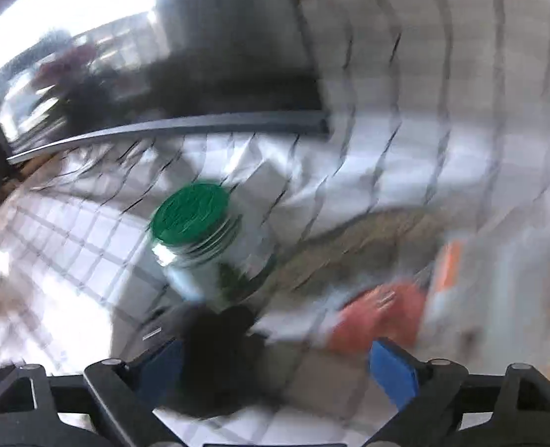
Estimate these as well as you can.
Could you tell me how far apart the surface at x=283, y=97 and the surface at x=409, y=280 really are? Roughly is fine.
15 cm
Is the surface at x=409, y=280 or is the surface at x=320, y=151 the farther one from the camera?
the surface at x=320, y=151
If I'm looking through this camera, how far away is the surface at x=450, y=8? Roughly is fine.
23 cm
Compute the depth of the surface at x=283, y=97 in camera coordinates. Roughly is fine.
25 cm
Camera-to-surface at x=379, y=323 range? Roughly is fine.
22 cm
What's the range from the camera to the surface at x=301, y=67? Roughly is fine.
22 cm
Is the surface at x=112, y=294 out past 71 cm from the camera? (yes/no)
no
